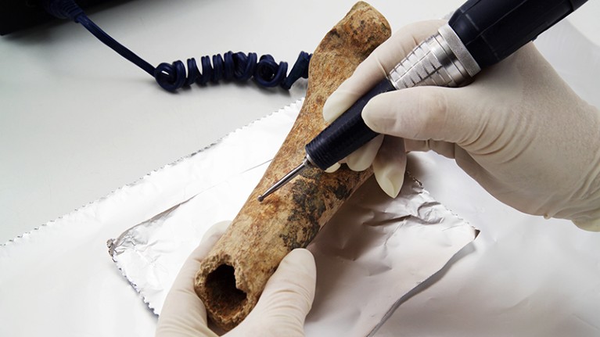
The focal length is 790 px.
open gripper how much for the black rubber grip located at <344, 132>, in cm?
1.6 centimeters

What's your best estimate of how long the black rubber grip located at <344, 132> is, in cm?
4.7 centimeters

Longest visible extent of the silver metal band located at <436, 62>, in cm?
3.4 centimeters

Tell me the actual length of the drill tip located at <285, 179>. Answer in cm.
2.8 centimeters

